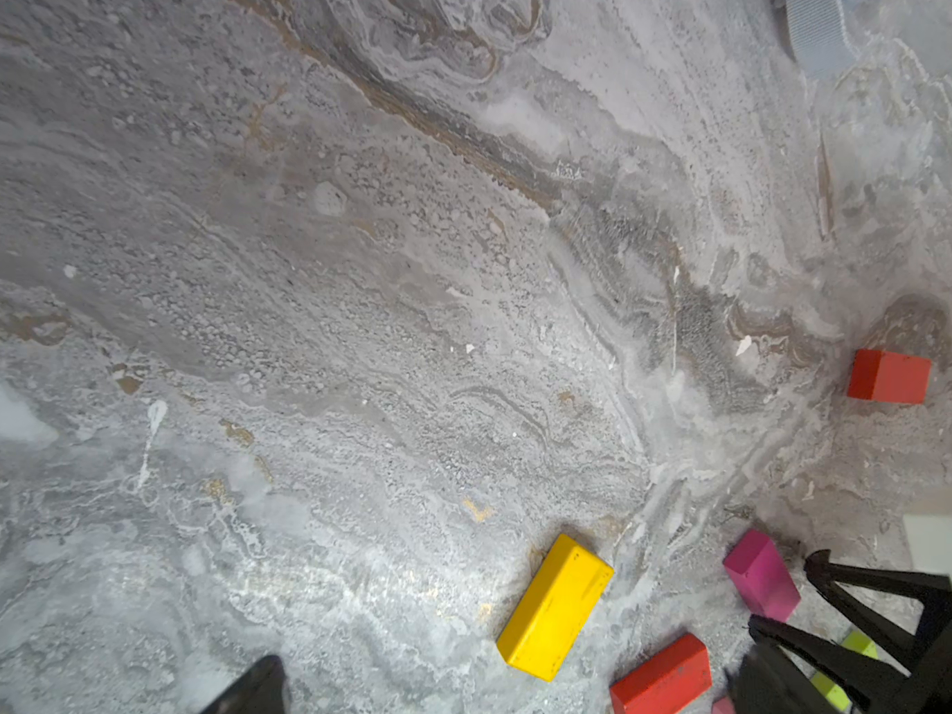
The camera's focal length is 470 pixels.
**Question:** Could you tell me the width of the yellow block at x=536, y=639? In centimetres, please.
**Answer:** 3.2 centimetres

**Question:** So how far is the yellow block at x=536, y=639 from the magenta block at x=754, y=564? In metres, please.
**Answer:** 0.141 metres

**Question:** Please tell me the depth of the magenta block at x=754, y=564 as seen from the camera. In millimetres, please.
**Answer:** 269 millimetres

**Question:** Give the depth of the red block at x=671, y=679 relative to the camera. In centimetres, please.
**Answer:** 25.9 centimetres

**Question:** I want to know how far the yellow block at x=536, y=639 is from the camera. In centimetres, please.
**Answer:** 21.3 centimetres

